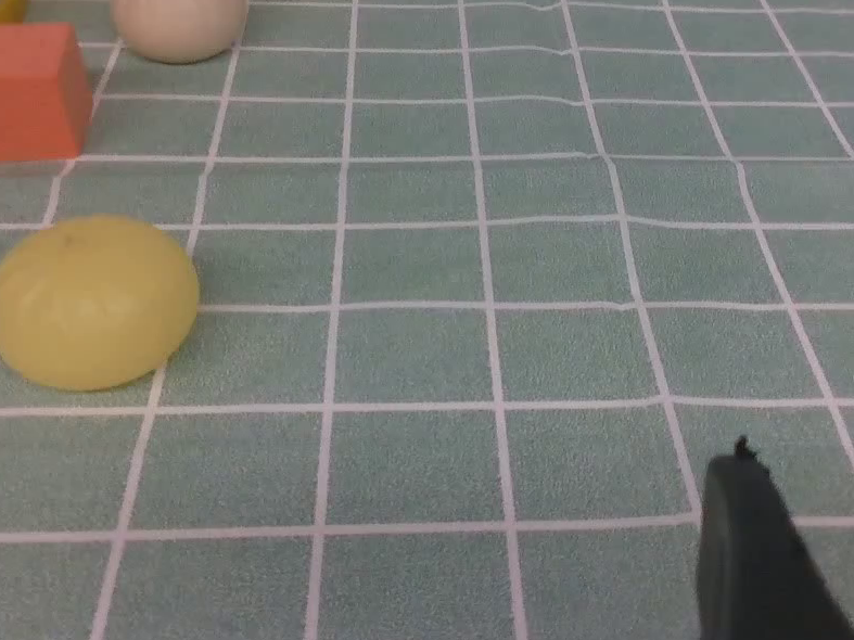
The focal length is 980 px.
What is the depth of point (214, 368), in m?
0.279
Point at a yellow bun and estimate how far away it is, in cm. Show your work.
Location: (94, 282)
Edges: (92, 216), (92, 389)
Apparent size = 389 - 216 = 173 px
Actual size ≈ 4.7 cm
Distance from the camera = focal length × actual size / apparent size = 980 × 4.7 / 173 = 26.6 cm
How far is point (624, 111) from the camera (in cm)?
38.1
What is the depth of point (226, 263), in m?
0.312
